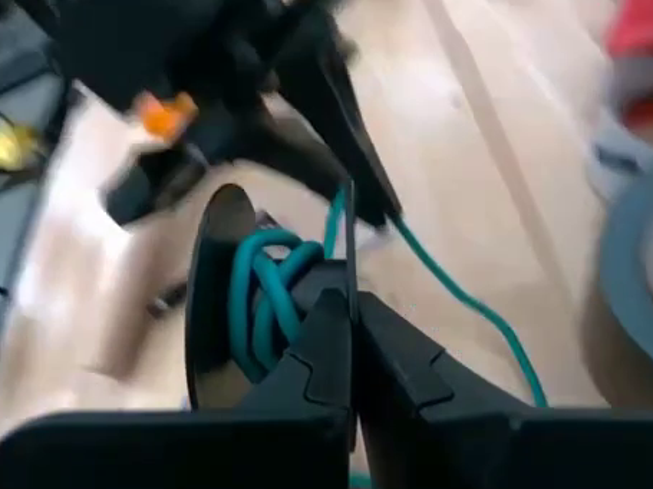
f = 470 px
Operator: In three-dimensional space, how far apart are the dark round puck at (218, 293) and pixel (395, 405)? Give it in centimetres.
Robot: 6.3 centimetres
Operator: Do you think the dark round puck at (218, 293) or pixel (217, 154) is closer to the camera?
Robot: The dark round puck at (218, 293)
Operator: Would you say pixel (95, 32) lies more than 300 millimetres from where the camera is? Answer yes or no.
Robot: No
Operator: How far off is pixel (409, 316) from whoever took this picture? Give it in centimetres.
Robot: 26.1 centimetres
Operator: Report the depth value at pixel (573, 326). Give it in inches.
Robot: 9.0 inches
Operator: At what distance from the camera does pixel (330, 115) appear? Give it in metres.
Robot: 0.179 metres
